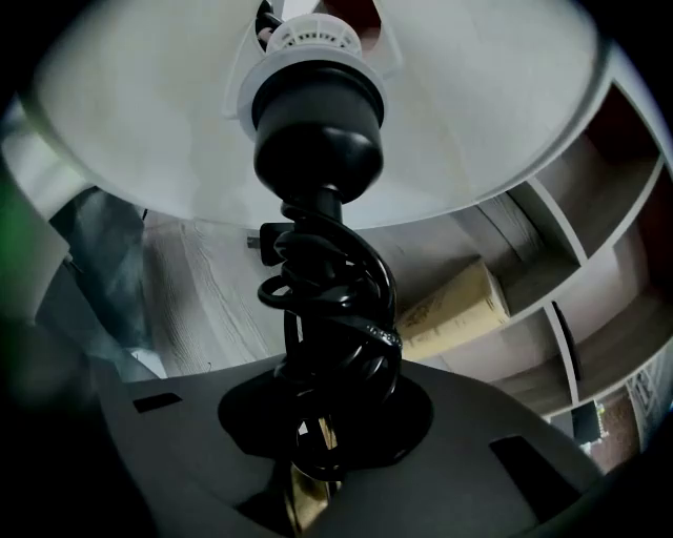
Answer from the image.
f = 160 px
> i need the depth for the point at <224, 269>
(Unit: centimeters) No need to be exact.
Approximately 27 cm
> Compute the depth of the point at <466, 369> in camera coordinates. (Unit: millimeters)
Approximately 318 mm
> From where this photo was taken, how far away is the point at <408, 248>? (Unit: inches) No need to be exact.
Approximately 14 in
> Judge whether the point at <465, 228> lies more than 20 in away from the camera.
Nope
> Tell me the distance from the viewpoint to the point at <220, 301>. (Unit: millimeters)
Approximately 239 mm
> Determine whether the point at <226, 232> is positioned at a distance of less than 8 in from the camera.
Nope
